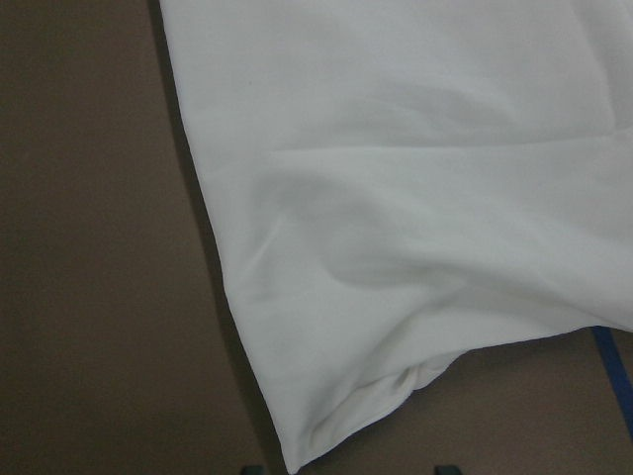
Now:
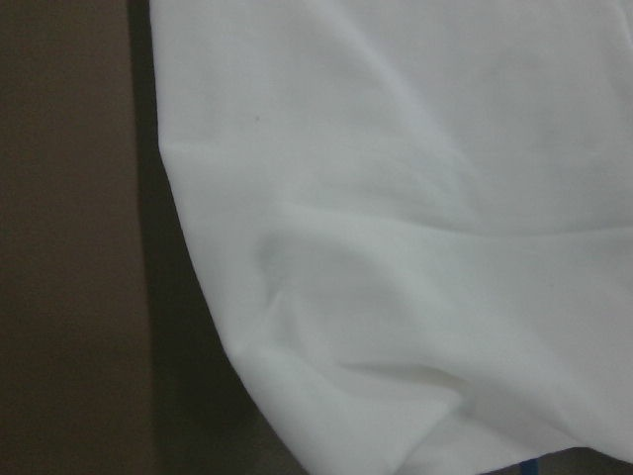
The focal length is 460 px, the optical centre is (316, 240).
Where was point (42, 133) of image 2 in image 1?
[130, 184]
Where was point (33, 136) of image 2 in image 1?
[124, 188]
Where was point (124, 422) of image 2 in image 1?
[229, 417]
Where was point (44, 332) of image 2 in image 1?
[152, 345]
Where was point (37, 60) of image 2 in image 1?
[119, 130]
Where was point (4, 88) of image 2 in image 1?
[98, 156]
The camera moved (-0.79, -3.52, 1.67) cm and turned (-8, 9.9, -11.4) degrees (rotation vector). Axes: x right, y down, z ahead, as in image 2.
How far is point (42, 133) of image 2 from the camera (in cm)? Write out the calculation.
Same point in image 1: (130, 184)
Lens distortion: small
Without the rotation = (130, 184) rotated by (8, -9.9, 11.4) degrees = (45, 60)
Parallax in y = 60 − 133 = -73 px
Pixels from centre = 60 − 240 = -180 px
Depth = (focal length × move down − pixels from centre × move ahead) ÷ parallax = (460 × (-3.52) − (-180) × 1.67) ÷ (-73) = (-1619.2 − (-300.6)) ÷ (-73) = -1318.6 ÷ (-73) = 18.1 cm
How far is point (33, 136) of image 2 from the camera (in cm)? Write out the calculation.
Same point in image 1: (124, 188)
Lens distortion: small
Without the rotation = (124, 188) rotated by (8, -9.9, 11.4) degrees = (37, 63)
Parallax in y = 63 − 136 = -73 px
Pixels from centre = 63 − 240 = -177 px
Depth = (focal length × move down − pixels from centre × move ahead) ÷ parallax = (460 × (-3.52) − (-177) × 1.67) ÷ (-73) = (-1619.2 − (-295.59)) ÷ (-73) = -1323.61 ÷ (-73) = 18.1 cm
